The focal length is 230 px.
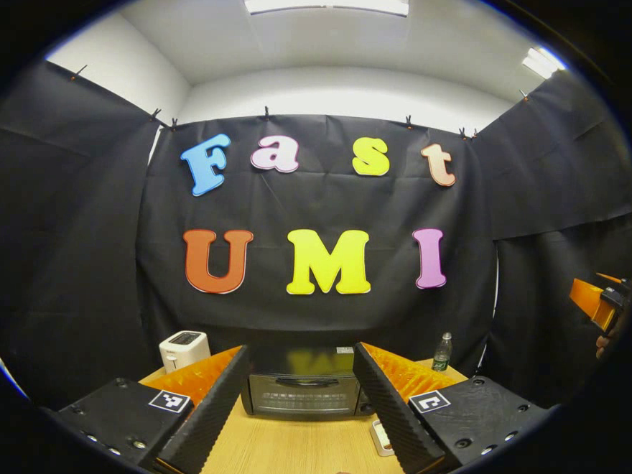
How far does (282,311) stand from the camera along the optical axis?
0.802 meters

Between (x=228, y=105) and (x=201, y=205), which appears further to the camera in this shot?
(x=228, y=105)

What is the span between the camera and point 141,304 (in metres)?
0.738

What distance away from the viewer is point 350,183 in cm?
96.3

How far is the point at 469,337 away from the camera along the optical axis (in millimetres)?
785

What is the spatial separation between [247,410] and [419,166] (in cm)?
122.6

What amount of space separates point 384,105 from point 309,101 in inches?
17.26

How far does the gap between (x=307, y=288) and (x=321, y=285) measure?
0.055 metres

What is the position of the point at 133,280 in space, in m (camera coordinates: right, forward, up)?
(-0.760, 0.721, -0.197)

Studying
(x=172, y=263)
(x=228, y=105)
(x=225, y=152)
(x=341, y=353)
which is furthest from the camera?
(x=228, y=105)

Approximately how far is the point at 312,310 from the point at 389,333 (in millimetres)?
333

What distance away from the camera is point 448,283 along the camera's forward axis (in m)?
0.859

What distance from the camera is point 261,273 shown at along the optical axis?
32.89 inches

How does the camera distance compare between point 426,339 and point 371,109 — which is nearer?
point 426,339

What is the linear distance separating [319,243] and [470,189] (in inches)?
31.96

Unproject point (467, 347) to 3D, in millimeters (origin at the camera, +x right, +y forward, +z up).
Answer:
(721, 778, -568)

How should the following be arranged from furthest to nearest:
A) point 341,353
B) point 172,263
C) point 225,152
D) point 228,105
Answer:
point 228,105 > point 225,152 > point 172,263 > point 341,353

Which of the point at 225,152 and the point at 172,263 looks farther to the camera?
the point at 225,152

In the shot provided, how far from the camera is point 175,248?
2.714 feet

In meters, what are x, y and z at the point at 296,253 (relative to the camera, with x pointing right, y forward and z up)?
(-0.072, 0.864, -0.069)

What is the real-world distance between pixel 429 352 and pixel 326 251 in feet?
2.298

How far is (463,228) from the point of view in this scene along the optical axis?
0.906 meters

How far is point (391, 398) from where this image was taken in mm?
69
